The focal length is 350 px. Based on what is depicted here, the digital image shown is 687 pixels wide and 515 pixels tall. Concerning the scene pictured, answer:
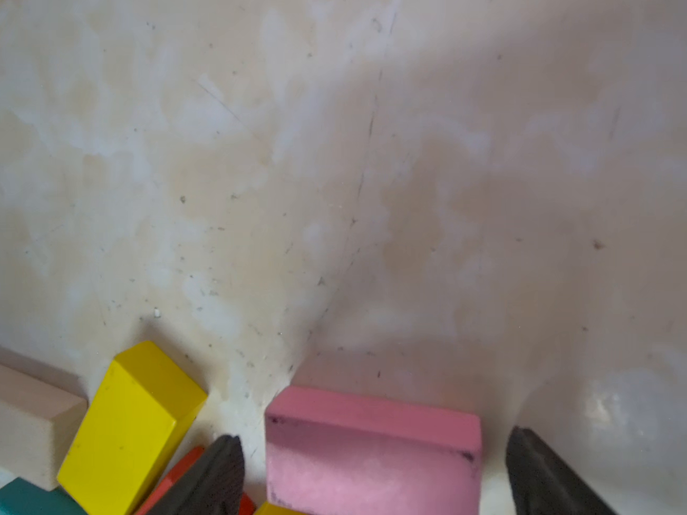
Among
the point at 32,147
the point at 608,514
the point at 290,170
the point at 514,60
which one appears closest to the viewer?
the point at 608,514

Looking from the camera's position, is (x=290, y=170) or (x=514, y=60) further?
(x=290, y=170)

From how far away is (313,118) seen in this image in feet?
0.34

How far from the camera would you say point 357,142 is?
4.01 inches

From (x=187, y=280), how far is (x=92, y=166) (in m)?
0.05

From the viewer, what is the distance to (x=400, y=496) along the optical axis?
10.0cm

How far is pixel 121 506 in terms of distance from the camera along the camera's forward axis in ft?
0.45

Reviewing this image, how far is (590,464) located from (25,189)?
0.703 feet

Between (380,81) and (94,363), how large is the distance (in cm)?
14.8

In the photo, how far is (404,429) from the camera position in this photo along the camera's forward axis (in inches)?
3.83

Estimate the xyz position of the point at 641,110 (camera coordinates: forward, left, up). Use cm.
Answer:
(7.8, -7.1, 3.3)

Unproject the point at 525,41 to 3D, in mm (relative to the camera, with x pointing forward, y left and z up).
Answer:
(84, -46, 50)

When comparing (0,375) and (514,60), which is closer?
(514,60)

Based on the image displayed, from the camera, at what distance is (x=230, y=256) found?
0.12 meters

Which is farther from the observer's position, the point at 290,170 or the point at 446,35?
the point at 290,170

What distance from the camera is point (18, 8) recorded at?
13.5cm

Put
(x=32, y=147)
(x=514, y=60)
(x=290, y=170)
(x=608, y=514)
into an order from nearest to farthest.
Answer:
(x=608, y=514), (x=514, y=60), (x=290, y=170), (x=32, y=147)

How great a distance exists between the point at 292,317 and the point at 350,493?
0.05m

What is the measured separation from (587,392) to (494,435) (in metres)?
0.03

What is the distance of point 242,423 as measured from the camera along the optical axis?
0.13 metres

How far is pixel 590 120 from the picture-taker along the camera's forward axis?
82mm

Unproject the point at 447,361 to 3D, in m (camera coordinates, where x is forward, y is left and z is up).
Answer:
(0.104, -0.031, -0.029)

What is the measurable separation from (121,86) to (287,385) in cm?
11.0
